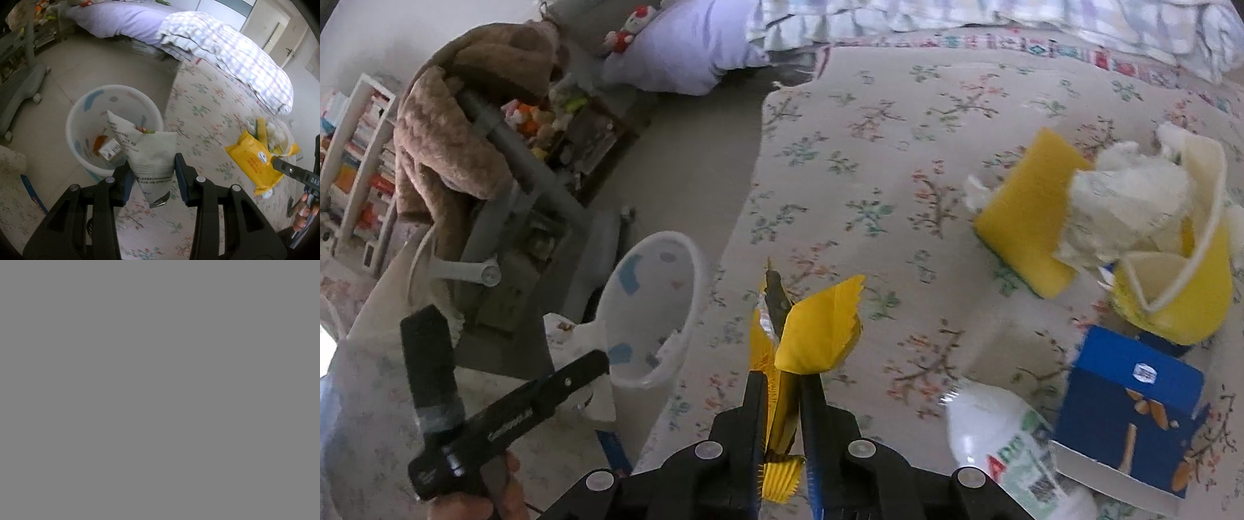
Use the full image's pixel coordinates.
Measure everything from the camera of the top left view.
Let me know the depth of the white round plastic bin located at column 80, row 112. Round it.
Approx. 22 cm.
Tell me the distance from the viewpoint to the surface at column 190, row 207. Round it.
Approx. 16 cm.
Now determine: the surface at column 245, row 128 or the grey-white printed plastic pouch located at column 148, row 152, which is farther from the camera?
The surface at column 245, row 128.
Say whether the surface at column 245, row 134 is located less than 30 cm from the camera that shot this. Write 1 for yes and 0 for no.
1
